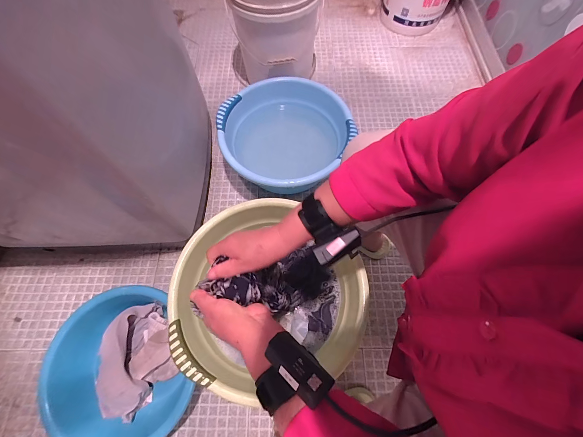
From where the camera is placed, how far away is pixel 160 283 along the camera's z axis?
766 mm

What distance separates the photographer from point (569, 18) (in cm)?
74.2

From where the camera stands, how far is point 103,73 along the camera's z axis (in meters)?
0.73

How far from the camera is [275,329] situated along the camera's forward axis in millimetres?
329

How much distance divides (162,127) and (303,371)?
889 millimetres

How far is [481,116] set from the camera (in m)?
0.24

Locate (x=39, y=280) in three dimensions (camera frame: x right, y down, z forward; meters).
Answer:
(-0.739, 0.182, 0.763)

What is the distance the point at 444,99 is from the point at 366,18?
53.3 cm

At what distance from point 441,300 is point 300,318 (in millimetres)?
474

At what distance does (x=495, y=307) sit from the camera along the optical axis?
18.2cm

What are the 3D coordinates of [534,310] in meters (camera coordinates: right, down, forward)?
(0.151, 0.057, 0.162)

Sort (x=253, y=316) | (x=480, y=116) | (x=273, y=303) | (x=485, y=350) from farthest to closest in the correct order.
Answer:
(x=273, y=303) → (x=253, y=316) → (x=480, y=116) → (x=485, y=350)

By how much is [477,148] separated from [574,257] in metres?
0.12

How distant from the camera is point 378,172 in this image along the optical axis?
0.32 metres

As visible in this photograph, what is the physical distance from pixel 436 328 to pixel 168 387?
705 millimetres

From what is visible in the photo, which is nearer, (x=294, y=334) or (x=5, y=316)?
(x=294, y=334)

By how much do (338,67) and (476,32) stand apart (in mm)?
604

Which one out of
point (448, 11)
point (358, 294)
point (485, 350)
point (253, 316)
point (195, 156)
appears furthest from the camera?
point (448, 11)

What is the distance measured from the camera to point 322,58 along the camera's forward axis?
3.590 ft

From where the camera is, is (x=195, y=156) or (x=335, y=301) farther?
(x=195, y=156)

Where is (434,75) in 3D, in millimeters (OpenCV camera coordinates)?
(579, -576, 1054)

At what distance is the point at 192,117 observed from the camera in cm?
89.7

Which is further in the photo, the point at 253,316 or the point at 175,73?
the point at 175,73
